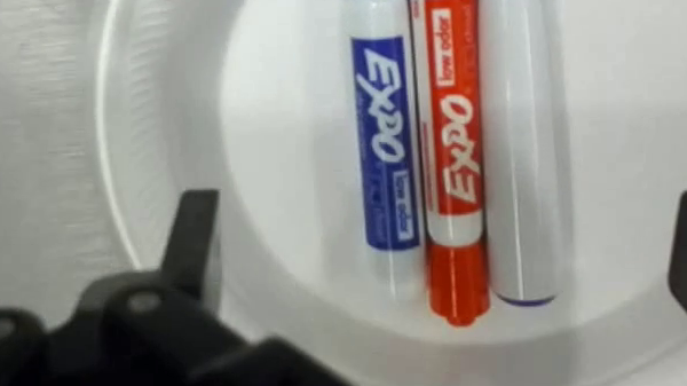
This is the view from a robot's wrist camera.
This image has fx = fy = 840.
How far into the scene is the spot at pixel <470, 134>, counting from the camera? 0.24 m
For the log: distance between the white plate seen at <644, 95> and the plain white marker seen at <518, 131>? 0.04 m
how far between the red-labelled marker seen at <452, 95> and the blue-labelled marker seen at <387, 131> 0.02 m
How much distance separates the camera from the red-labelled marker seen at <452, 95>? 0.24 m
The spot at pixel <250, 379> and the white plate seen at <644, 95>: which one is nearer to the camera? the spot at pixel <250, 379>
